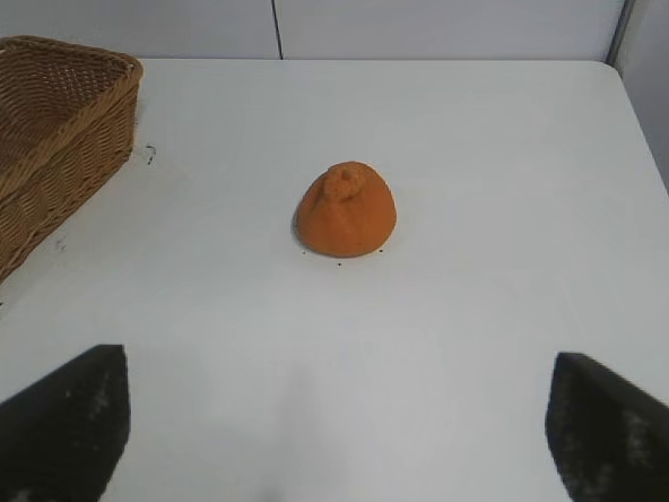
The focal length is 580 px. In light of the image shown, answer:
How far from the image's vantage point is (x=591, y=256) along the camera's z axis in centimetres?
46.5

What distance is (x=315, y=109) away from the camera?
0.627m

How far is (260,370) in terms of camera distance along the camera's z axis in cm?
39.9

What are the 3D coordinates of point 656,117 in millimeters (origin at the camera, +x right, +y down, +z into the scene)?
(348, -145, 628)

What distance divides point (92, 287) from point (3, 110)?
239 mm

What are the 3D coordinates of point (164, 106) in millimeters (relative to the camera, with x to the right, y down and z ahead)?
(-186, -158, 636)

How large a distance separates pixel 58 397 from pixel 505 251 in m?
0.419

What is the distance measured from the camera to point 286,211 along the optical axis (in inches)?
20.14

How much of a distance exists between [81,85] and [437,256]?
1.221 ft

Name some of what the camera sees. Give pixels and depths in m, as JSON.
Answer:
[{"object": "basket", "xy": [78, 59], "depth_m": 0.541}]

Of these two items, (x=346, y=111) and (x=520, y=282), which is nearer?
(x=520, y=282)

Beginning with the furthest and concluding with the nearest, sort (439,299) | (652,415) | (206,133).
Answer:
(206,133)
(439,299)
(652,415)

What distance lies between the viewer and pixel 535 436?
362mm

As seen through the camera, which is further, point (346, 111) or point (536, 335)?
point (346, 111)

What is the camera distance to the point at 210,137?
0.594m

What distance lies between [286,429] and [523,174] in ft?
1.066

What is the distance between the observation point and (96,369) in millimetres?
106

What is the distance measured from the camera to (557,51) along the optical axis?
67.0 centimetres
